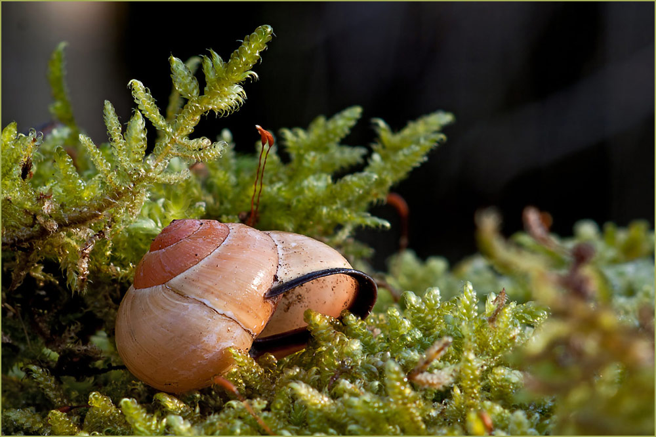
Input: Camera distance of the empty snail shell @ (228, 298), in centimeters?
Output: Depth: 5.2 centimetres.
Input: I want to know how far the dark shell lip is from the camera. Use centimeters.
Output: Close to 5.8 centimetres.
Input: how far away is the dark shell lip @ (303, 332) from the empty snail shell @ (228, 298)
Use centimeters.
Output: Somewhere around 0.9 centimetres.
